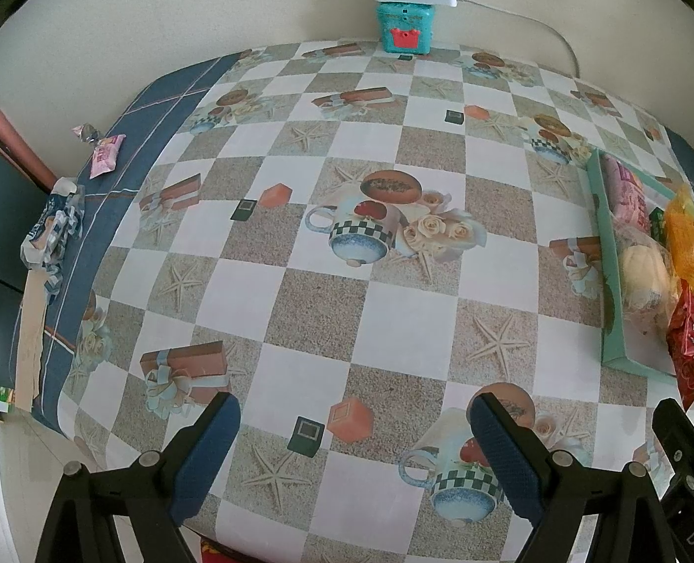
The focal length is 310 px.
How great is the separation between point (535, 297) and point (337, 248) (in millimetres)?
159

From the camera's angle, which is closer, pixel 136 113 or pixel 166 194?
pixel 166 194

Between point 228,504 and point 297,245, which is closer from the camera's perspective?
point 228,504

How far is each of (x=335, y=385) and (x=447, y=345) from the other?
0.266 feet

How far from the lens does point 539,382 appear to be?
175 millimetres

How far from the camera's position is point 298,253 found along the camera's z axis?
0.24 m

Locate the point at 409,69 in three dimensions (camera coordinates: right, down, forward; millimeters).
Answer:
(83, -296, 340)

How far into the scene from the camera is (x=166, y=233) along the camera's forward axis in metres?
0.27

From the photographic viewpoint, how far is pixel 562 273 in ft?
0.67

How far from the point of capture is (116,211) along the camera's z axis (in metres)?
0.31

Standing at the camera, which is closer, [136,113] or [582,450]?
[582,450]

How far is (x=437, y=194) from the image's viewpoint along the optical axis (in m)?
0.25

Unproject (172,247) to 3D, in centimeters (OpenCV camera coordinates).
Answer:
(-17.1, -3.7, 26.3)

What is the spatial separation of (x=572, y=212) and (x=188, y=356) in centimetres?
36.5

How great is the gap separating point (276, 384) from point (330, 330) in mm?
54

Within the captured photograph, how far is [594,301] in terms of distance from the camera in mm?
191

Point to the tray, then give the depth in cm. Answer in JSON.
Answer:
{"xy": [612, 337], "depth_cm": 16.2}

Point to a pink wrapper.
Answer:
(106,154)

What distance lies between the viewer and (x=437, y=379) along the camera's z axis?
0.19 meters
